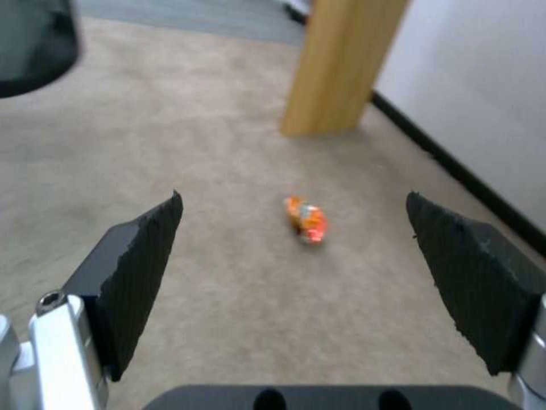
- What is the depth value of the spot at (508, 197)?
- The camera sees the spot at (508, 197) at a depth of 82.6 cm.
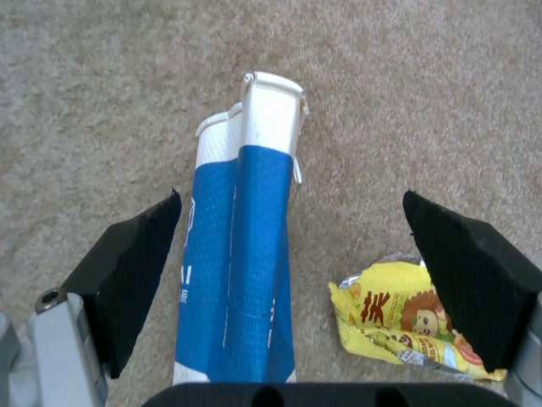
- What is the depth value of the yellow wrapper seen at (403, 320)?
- The camera sees the yellow wrapper seen at (403, 320) at a depth of 17.5 cm.
